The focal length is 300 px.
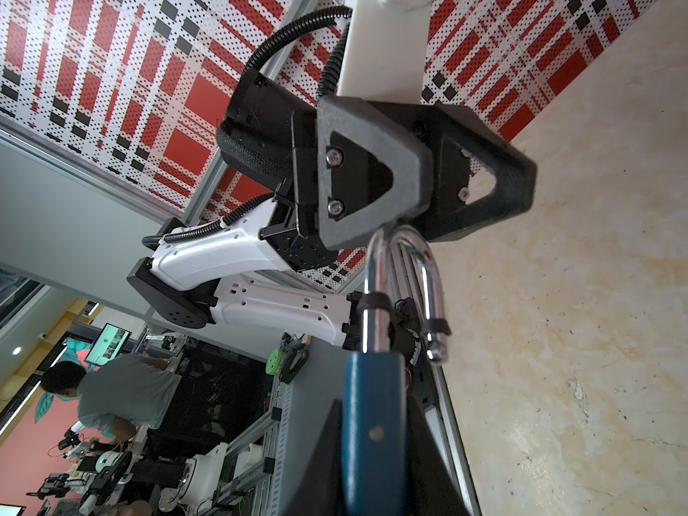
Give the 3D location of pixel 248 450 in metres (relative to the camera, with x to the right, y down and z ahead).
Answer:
(-0.257, 0.490, 0.847)

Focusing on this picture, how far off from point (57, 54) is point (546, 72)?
0.87m

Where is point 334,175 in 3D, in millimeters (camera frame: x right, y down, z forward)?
(-4, -36, 137)

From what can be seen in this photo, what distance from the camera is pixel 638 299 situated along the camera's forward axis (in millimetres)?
288

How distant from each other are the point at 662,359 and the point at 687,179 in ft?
0.62

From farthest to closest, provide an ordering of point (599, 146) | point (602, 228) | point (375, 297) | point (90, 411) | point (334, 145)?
point (90, 411) > point (599, 146) > point (602, 228) > point (334, 145) > point (375, 297)

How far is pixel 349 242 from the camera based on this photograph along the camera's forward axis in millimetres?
134

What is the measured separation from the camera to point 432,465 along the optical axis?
0.06 m

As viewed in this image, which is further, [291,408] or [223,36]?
[291,408]

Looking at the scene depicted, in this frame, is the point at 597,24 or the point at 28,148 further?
the point at 28,148

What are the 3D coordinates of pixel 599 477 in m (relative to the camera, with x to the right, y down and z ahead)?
(0.236, 0.191, 0.260)

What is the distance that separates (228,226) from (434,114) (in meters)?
0.27

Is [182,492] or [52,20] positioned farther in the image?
[182,492]

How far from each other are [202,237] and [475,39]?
546 millimetres

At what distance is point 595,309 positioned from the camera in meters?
0.32

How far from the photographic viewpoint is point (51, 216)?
70.7 centimetres

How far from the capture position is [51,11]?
19.33 inches

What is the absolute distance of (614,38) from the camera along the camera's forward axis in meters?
0.50

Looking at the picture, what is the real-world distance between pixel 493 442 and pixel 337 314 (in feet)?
0.81

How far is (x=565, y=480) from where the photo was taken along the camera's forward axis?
280mm

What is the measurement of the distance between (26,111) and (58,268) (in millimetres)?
375

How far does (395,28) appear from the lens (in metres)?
0.14

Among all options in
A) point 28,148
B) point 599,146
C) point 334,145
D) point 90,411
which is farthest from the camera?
point 90,411
